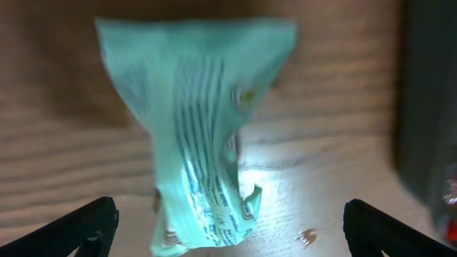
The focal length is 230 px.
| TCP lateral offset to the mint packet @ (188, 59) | Left: 1.5 centimetres. |
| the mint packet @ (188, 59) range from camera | 8.9 centimetres. |
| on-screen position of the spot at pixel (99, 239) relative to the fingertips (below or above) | Below. |
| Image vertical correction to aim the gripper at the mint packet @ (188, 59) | Up. |
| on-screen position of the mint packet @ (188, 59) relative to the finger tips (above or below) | Above. |
